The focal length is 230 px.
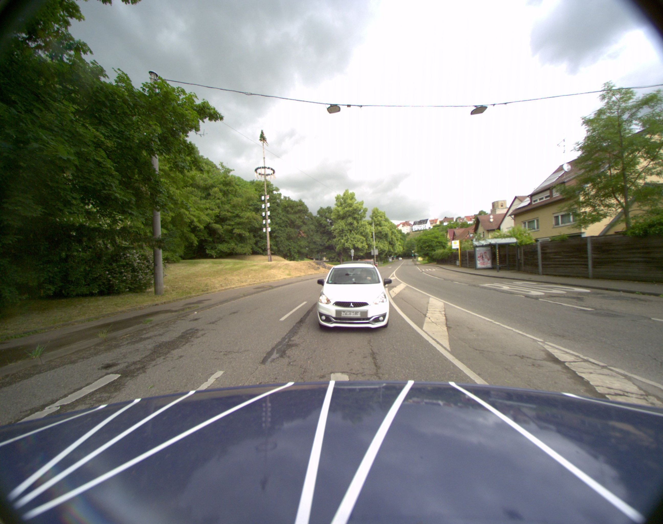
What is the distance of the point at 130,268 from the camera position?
10457 mm

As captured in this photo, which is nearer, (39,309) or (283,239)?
(39,309)

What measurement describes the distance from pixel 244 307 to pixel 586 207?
17.1 m

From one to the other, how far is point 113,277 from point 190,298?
306 centimetres

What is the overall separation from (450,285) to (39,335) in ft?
53.8

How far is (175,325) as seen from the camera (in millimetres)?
6643

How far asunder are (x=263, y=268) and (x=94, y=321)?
18.6m

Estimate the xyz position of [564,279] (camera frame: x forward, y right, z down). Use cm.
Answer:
(1266, 1262, 78)

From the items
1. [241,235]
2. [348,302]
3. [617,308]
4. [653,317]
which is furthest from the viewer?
[241,235]

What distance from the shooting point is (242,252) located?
125 feet

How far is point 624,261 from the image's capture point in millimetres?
9958

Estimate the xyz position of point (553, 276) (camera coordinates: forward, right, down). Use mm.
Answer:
(13553, 12823, 701)

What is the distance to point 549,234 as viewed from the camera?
83.7ft

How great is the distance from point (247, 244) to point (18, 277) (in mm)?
35229

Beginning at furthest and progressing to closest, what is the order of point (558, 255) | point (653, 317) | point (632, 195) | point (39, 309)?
point (558, 255) → point (632, 195) → point (39, 309) → point (653, 317)

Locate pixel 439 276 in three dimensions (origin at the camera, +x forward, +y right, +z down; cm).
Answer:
(2032, 930, 107)

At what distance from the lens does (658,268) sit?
29.0 feet

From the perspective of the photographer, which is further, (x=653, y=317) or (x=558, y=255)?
(x=558, y=255)

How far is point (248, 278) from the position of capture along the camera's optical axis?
18.1 m

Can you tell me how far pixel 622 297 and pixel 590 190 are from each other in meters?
6.51

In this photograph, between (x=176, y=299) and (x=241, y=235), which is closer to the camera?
(x=176, y=299)

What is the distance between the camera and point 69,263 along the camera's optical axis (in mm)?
7269

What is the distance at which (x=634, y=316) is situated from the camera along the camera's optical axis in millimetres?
5954
